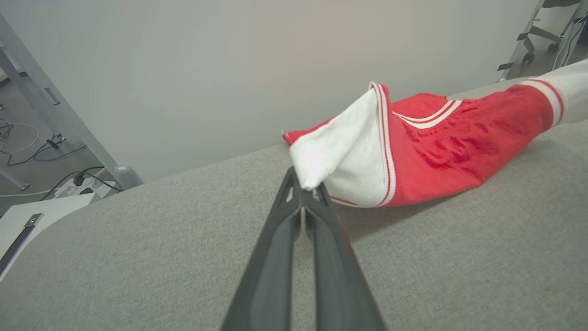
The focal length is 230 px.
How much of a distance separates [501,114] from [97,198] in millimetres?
869

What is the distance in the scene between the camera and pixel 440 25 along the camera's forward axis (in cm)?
53.5

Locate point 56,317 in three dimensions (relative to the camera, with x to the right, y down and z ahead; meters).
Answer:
(-0.227, 0.153, 0.196)

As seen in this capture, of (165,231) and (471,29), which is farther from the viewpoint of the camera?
(471,29)

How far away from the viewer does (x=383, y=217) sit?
23.6 centimetres

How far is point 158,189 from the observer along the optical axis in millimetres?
316

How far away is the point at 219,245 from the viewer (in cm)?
23.2

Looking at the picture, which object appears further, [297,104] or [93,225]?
[297,104]

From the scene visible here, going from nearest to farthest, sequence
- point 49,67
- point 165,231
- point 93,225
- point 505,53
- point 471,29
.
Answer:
point 165,231 < point 93,225 < point 49,67 < point 471,29 < point 505,53

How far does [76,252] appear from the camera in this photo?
0.248 meters

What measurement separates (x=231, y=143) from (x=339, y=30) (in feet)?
1.204

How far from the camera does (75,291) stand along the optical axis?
0.212 meters

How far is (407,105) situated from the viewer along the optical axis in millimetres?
409

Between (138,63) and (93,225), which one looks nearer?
(93,225)

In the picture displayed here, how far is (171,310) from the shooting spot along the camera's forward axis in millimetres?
191

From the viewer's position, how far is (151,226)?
10.28 inches

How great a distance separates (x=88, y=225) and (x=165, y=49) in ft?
1.042

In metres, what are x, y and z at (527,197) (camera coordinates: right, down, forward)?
(0.262, 0.045, 0.238)

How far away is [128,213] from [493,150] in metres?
0.454

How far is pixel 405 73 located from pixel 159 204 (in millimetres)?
639

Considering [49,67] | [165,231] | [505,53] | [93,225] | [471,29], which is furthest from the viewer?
[505,53]

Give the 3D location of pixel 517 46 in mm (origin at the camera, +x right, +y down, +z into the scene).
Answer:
(698, -346, 659)

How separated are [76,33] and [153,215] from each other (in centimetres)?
34.5
